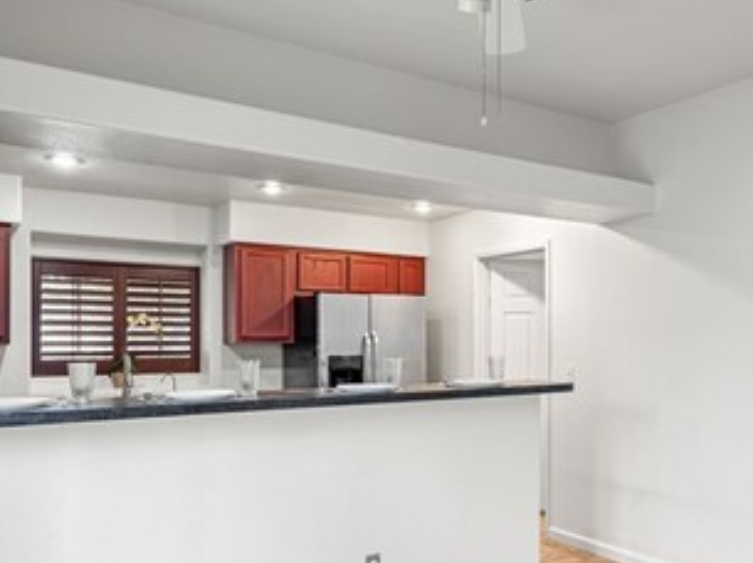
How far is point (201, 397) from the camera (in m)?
2.738
